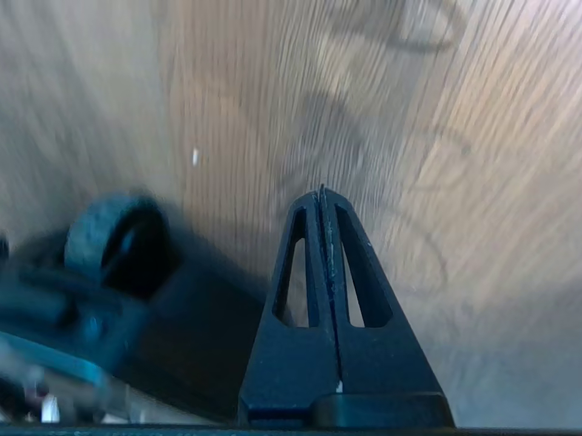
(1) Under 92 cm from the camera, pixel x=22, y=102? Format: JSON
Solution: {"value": true}
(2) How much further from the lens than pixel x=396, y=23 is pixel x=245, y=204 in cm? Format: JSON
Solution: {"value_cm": 17.3}
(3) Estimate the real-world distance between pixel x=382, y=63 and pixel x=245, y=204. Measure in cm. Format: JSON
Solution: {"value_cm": 23.5}
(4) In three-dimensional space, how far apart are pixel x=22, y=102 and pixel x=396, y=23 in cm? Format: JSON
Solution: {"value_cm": 45.9}
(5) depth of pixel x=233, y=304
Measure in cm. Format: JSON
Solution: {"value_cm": 50.5}
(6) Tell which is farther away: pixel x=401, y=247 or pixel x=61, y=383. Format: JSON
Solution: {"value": "pixel x=401, y=247"}
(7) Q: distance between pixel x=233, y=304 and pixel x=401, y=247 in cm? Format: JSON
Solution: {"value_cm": 22.4}
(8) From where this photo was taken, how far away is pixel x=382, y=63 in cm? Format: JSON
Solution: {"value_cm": 33.7}
